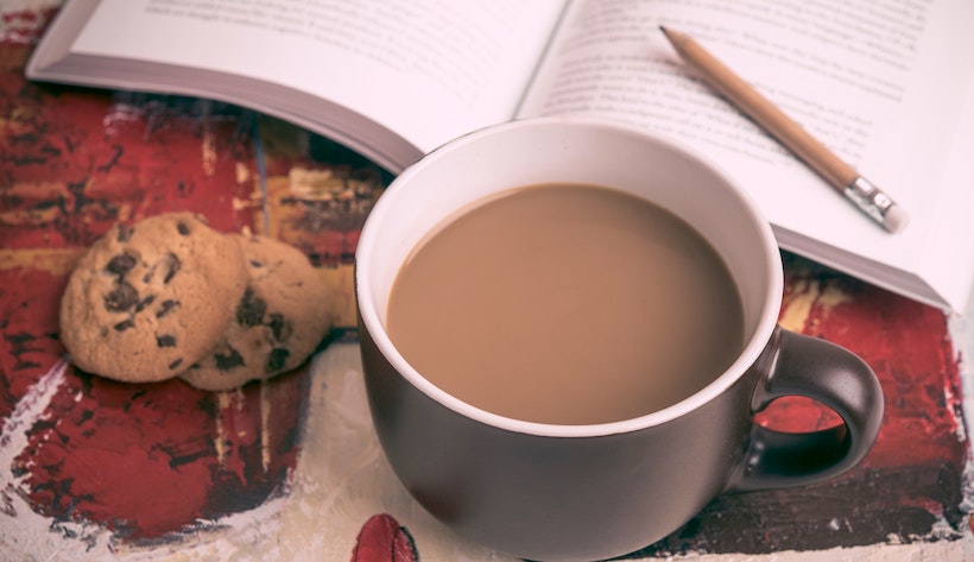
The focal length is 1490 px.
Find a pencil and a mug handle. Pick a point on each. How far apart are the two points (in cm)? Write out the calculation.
Pencil: pixel (790, 133), depth ≈ 48.2 cm
Mug handle: pixel (824, 387), depth ≈ 37.1 cm
Difference in the image plane ≈ 7.6 cm
Depth difference = 48.2 - 37.1 = 11.1 cm
Straight-line distance = √(difference in the image plane² + depth difference²) = √(7.6² + 11.1²) = 13.5 cm
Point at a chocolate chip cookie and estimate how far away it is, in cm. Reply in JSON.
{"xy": [151, 298], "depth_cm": 43.4}
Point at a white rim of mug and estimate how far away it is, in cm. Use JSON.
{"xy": [573, 430], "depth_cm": 34.5}
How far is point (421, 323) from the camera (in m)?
0.394
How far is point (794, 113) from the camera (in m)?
0.494
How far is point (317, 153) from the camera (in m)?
0.520
